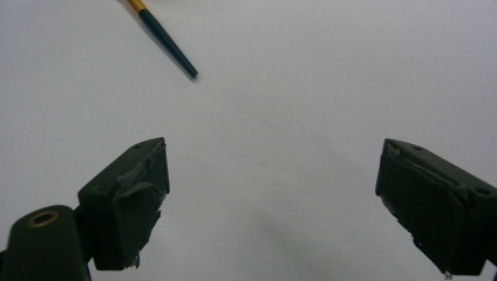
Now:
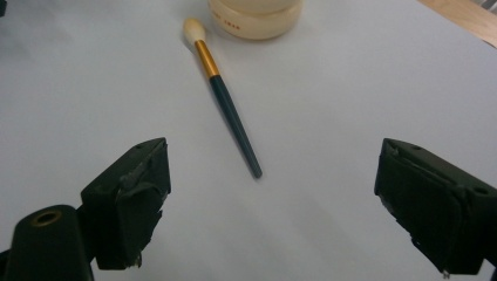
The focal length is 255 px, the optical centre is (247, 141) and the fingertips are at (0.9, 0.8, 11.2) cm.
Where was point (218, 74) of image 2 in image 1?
[145, 8]
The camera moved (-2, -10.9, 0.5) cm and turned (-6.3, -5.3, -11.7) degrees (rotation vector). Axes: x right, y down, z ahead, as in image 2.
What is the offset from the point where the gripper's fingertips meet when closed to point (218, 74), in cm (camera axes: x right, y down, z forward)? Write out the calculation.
In image 1: (145, 8)
Lens distortion: small
Corrected for the turn = (145, 8) rotated by (6.3, 5.3, 11.7) degrees = (198, -42)
Parallax in y = -42 - 74 = -116 px
Pixels from centre = -42 - 141 = -183 px
Depth = (focal length · move down - pixels from centre · move ahead) / parallax = (255 · (-10.9) - (-183) · 0.5) / (-116) = (-2779.5 - (-91.5)) / (-116) = -2688 / (-116) = 23.2 cm
Right of the camera = (x - centre x) · depth / focal length = (218 - 247) · 23.2 / 255 = -2.6 cm
Down from the camera = (y - centre y) · depth / focal length = (74 - 141) · 23.2 / 255 = -6.1 cm
Offset = (right, down, depth) - fingertips = (-2.6, -6.1, 23.2) - (0.9, 0.8, 11.2) = (-3.5, -6.9, 12.0) cm
Between the fingers? no
